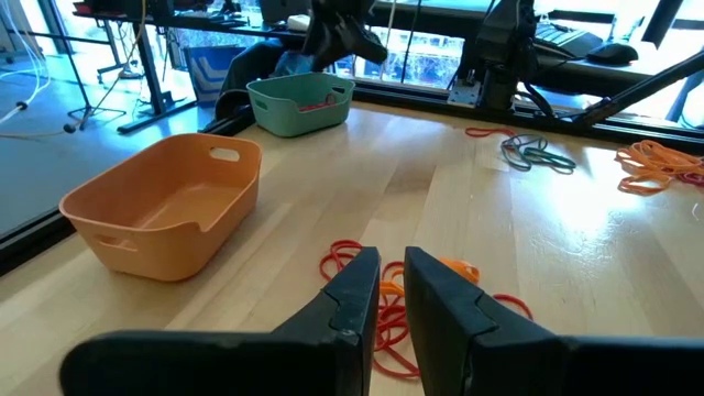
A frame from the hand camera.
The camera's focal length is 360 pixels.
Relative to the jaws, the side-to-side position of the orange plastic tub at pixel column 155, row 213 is twenty centimetres left.
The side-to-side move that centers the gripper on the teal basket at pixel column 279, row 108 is eleven centimetres left.
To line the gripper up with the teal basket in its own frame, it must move one centimetre up.
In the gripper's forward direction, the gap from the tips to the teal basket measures forty centimetres.
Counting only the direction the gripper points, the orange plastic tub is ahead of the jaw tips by twenty-one centimetres.
